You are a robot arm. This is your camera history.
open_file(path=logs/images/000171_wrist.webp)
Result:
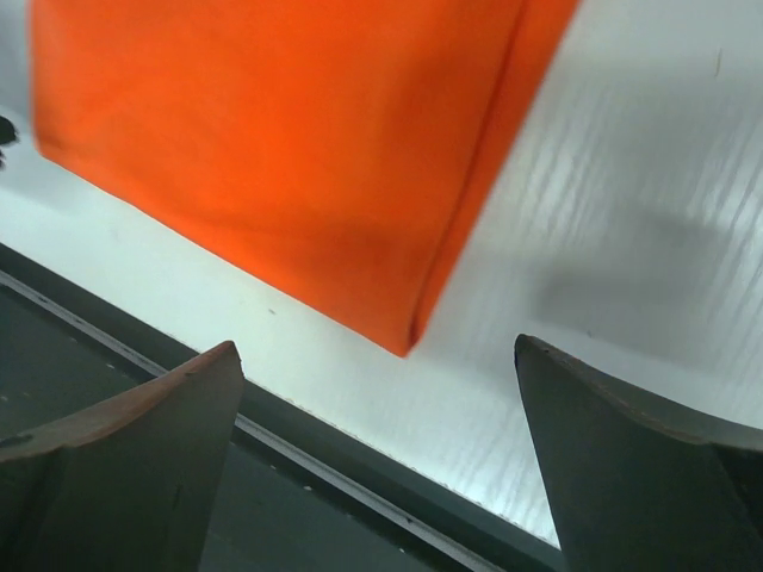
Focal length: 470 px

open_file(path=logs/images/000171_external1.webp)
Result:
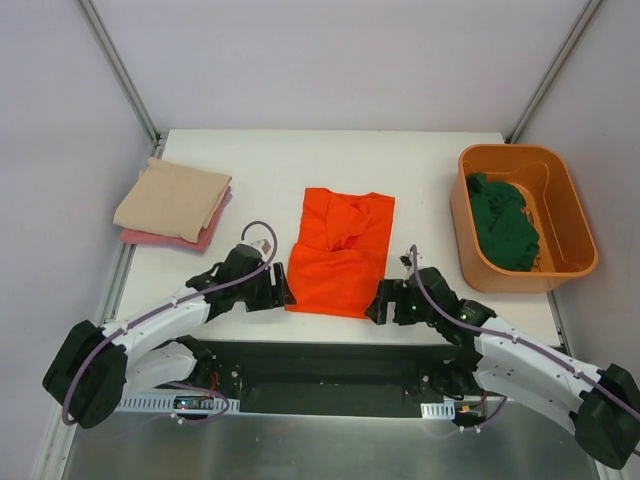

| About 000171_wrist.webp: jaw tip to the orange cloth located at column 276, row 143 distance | 9.6 cm |
